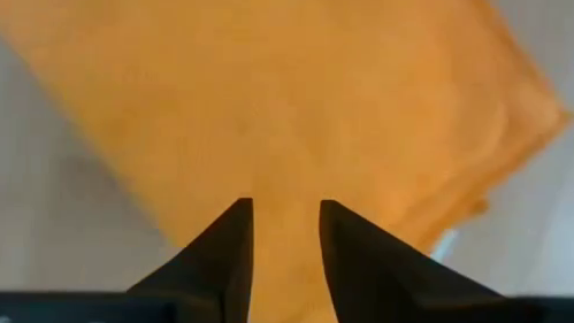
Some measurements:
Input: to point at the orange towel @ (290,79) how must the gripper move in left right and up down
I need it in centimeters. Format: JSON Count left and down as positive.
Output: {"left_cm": -0.6, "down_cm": -3.2}
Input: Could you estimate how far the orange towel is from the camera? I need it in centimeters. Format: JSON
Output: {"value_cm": 16.0}
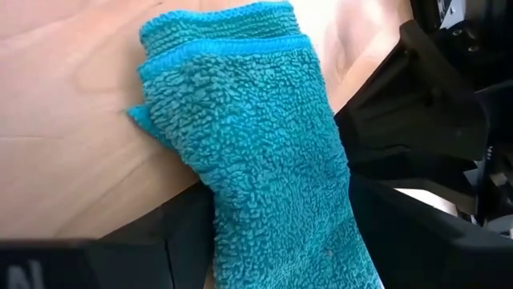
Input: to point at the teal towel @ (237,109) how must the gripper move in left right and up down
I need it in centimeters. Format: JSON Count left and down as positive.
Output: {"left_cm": 1.7, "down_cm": -3.7}
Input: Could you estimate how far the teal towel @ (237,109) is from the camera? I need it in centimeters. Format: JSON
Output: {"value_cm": 8.2}
